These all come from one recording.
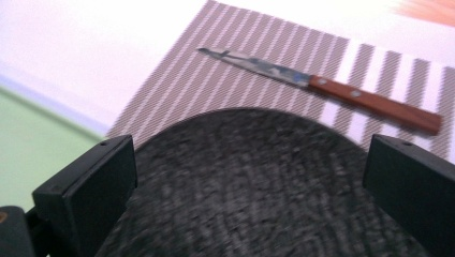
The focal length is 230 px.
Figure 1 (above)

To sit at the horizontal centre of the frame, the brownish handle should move left.
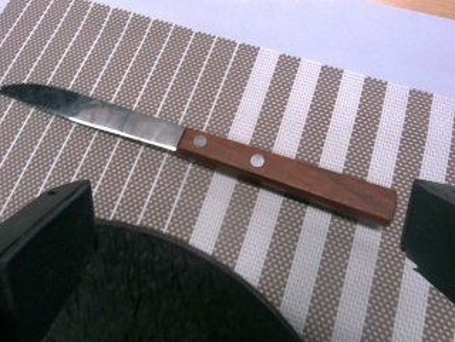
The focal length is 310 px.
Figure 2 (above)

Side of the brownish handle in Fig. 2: right.
